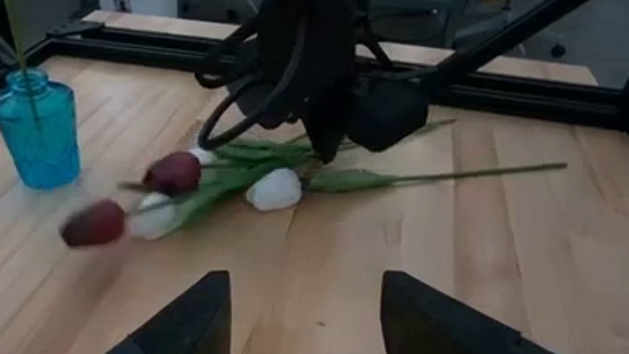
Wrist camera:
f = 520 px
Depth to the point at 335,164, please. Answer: 52.7 centimeters.
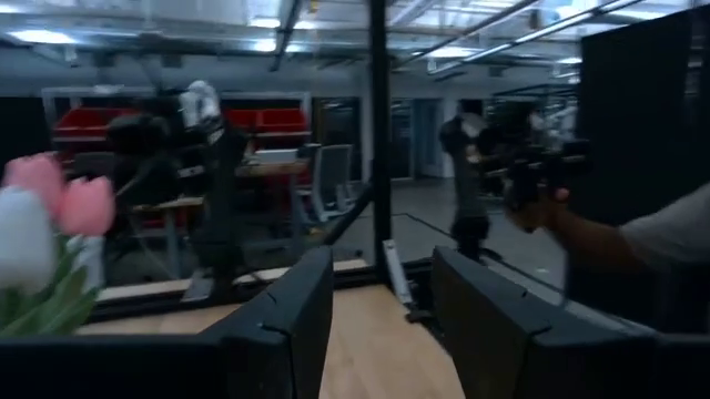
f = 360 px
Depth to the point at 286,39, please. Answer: 484.1 centimeters.
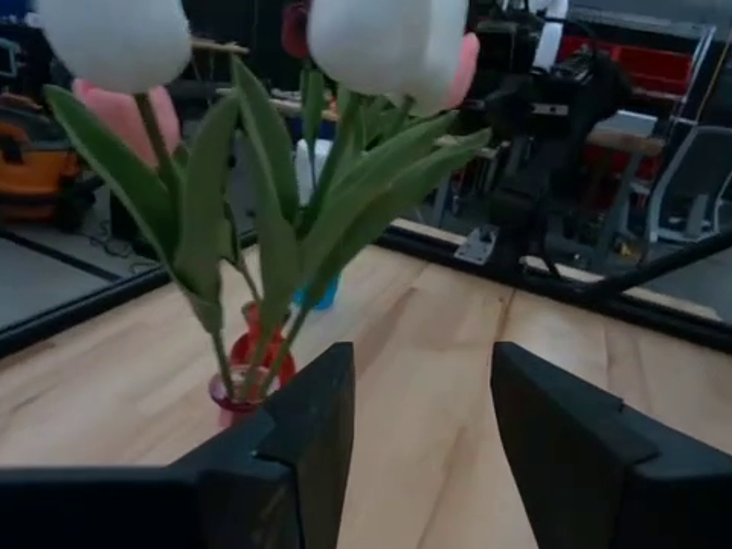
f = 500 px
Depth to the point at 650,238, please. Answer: 280.1 centimeters.
